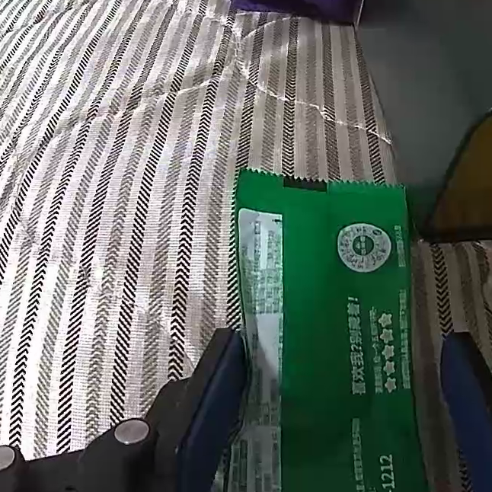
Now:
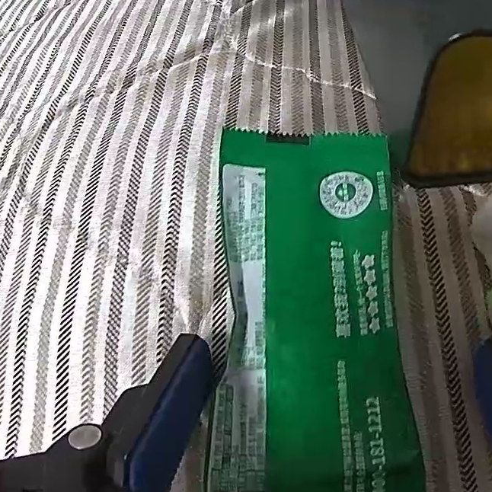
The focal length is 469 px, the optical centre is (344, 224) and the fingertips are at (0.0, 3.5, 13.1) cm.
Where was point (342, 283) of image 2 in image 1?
[358, 340]
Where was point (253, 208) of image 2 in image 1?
[269, 257]
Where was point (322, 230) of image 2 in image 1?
[339, 284]
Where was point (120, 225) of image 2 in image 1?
[125, 263]
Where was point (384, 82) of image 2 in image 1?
[404, 130]
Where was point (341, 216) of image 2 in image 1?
[358, 270]
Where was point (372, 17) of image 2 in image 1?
[392, 59]
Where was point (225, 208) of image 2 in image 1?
[239, 254]
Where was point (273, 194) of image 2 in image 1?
[290, 243]
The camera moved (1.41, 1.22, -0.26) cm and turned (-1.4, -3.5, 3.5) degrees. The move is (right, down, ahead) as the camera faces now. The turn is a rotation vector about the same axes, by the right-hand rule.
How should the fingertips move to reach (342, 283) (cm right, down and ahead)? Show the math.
Match in image 1: (358, 340)
Lens distortion: small
With the camera's turn undone = (358, 340) rotated by (1.4, 3.5, -3.5) degrees = (393, 326)
Shift in x = 393 - 342 = 51 px
Pixels from centre = 393 - 344 = 49 px
Depth = (focal length * move right - pixels from centre * move ahead) / shift = (469 * 1.41 - 49 * (-0.26)) / 51 = (661.29 - (-12.74)) / 51 = 674.03 / 51 = 13.2 cm
Right of the camera = (x - centre x) * depth / focal length = (342 - 344) * 13.2 / 469 = -0.1 cm
Down from the camera = (y - centre y) * depth / focal length = (283 - 224) * 13.2 / 469 = 1.7 cm
From the fingertips = (right, down, depth) - fingertips = (-0.1, 1.7, 13.2) - (0.0, 3.5, 13.1) = (-0.1, -1.8, 0.1) cm
Between the fingers? maybe
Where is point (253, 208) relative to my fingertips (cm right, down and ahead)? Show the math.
Match in image 1: (269, 257)
Lens distortion: small
With the camera's turn undone = (269, 257) rotated by (1.4, 3.5, -3.5) degrees = (300, 249)
Shift in x = 300 - 253 = 47 px
Pixels from centre = 300 - 344 = -44 px
Depth = (focal length * move right - pixels from centre * move ahead) / shift = (469 * 1.41 - (-44) * (-0.26)) / 47 = (661.29 - 11.44) / 47 = 649.85 / 47 = 13.8 cm
Right of the camera = (x - centre x) * depth / focal length = (253 - 344) * 13.8 / 469 = -2.7 cm
Down from the camera = (y - centre y) * depth / focal length = (208 - 224) * 13.8 / 469 = -0.5 cm
From the fingertips = (right, down, depth) - fingertips = (-2.7, -0.5, 13.8) - (0.0, 3.5, 13.1) = (-2.7, -4.0, 0.7) cm
Between the fingers? no
